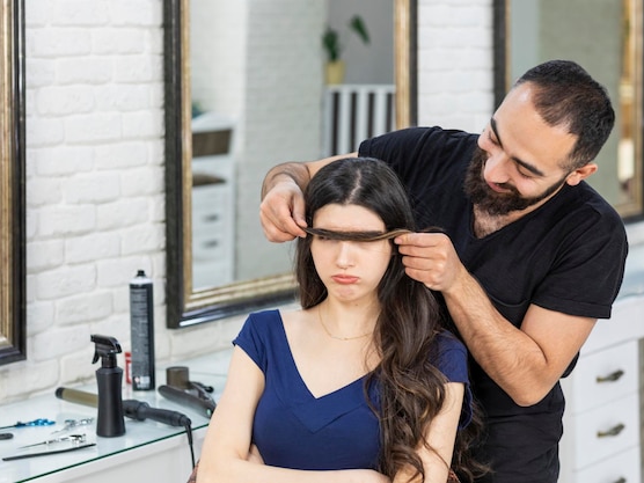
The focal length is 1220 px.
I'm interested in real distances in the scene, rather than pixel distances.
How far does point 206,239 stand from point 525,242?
1.13 meters

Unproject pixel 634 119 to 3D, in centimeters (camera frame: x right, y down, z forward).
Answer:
(125, -49, 489)

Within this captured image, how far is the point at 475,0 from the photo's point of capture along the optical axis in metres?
4.19

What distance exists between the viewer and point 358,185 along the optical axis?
7.25 feet

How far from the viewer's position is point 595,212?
234cm

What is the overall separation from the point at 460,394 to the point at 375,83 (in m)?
1.75

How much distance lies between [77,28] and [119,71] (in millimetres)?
167

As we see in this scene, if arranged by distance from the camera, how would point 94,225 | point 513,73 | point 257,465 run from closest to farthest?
1. point 257,465
2. point 94,225
3. point 513,73

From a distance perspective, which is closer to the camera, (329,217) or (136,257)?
(329,217)

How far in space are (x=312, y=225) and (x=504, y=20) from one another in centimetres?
225

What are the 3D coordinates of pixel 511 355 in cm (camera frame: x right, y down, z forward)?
(35, 21, 226)

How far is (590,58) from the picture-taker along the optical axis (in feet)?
15.4

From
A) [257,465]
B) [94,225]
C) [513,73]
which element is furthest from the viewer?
[513,73]

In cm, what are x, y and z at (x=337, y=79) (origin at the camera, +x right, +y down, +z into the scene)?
(5, -48, 359)

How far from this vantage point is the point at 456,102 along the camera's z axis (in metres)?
4.14

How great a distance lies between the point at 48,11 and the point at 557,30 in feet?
7.46

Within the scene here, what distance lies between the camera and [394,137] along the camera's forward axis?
258 cm

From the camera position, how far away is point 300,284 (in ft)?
7.70

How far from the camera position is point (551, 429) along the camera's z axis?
96.9 inches

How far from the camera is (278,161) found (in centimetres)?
344

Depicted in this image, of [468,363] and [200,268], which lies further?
[200,268]

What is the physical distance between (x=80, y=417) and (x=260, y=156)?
97 centimetres
